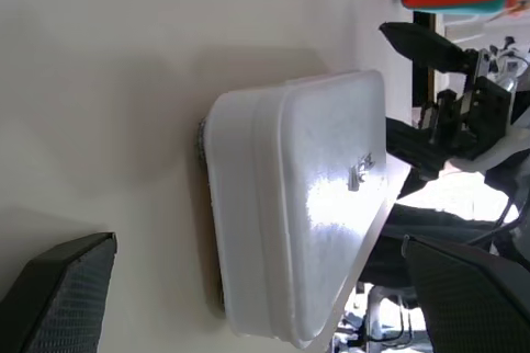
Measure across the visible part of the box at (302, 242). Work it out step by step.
True size ~ 7.9 cm
Opposite edges: (291, 81), (309, 345)
Apparent size = sqrt((309 - 291)**2 + (345 - 81)**2) = 265 px
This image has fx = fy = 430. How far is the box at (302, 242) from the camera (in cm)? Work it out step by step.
Distance from the camera = focal length * true size / apparent size = 430 * 7.9 / 265 = 12.8 cm
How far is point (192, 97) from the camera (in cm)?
12.8
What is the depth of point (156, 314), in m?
0.116
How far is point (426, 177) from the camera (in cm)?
29.9
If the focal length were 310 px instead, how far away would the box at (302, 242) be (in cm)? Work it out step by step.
Distance from the camera = focal length * true size / apparent size = 310 * 7.9 / 265 = 9.2 cm
